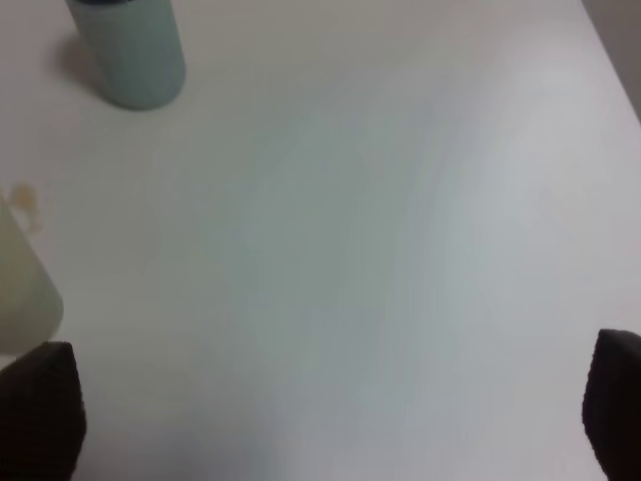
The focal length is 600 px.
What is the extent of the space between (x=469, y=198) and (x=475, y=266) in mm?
54

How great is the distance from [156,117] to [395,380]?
0.265m

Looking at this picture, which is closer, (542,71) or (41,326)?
(41,326)

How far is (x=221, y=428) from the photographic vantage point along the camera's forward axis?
31.9cm

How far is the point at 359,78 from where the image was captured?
481mm

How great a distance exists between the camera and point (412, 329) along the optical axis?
0.352 m

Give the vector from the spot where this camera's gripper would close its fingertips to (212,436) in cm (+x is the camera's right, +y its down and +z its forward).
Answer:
(-6.0, 7.0, 19.7)

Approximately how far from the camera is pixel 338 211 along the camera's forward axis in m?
0.403

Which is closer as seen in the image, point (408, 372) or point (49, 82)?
point (408, 372)

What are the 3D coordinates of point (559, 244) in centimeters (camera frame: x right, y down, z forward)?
(15.3, 0.0, 38.7)

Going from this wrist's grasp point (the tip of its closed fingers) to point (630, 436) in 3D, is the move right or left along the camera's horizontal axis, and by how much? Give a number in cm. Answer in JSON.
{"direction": "right", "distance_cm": 5.1}

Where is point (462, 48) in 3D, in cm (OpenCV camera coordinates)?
(11.9, -16.2, 50.2)

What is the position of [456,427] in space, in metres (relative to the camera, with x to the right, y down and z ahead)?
(0.072, 0.096, 0.319)

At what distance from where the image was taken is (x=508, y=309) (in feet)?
1.180

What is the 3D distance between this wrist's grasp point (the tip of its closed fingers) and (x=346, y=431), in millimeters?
210

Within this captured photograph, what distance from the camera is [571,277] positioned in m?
0.372

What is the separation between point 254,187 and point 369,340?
137mm

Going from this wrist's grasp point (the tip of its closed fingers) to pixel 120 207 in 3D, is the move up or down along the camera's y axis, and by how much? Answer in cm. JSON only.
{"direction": "up", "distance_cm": 5.5}

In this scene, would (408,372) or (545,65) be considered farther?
(545,65)

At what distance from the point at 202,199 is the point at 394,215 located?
0.426 feet

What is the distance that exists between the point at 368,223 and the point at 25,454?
314 millimetres

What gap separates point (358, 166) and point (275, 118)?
7.7 cm

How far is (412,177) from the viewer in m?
0.421

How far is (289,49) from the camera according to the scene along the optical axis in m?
0.502

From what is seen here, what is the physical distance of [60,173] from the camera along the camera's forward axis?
424mm
